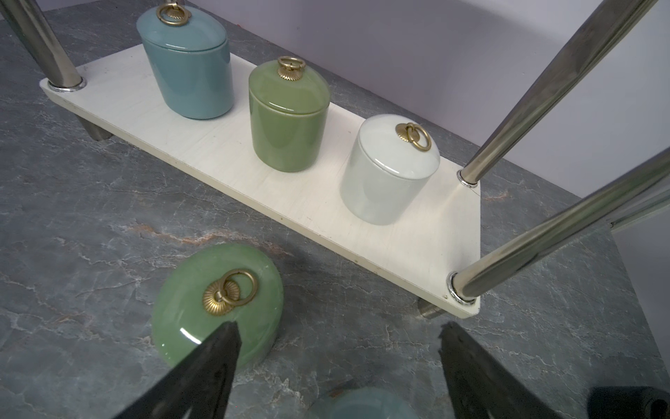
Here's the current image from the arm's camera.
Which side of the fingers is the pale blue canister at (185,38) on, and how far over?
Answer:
From here, 14 centimetres to the left.
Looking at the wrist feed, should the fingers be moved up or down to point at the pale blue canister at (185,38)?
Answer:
The gripper should go up.
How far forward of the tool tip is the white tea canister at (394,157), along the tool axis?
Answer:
12 centimetres along the approach axis.
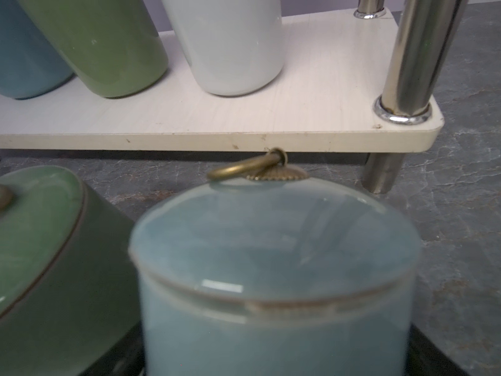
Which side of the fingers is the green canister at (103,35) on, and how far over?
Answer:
From here, 12 centimetres to the left.
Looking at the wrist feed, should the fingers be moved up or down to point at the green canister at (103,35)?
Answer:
The gripper should go up.
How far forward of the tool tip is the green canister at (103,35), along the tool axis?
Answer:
12 centimetres along the approach axis.
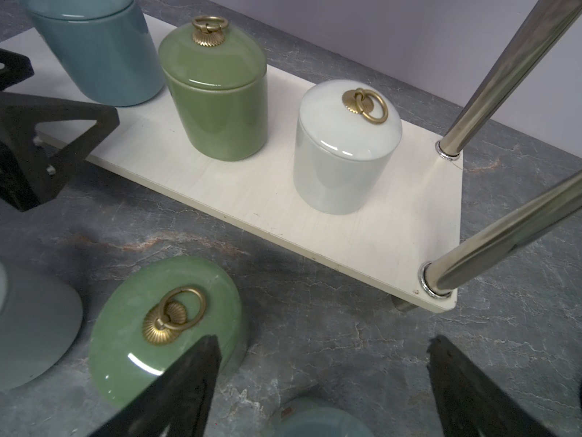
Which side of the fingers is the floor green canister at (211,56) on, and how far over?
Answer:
From here, 8 centimetres to the left.
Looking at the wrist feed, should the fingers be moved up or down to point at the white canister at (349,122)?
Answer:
The gripper should go up.
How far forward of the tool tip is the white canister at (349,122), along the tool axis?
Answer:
10 centimetres along the approach axis.
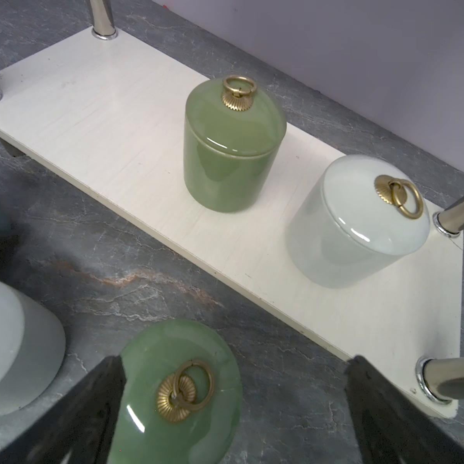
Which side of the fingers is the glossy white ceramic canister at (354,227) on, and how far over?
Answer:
From here, 7 centimetres to the right.
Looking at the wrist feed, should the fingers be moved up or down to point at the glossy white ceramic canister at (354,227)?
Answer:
The gripper should go up.
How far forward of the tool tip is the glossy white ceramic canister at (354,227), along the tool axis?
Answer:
8 centimetres along the approach axis.
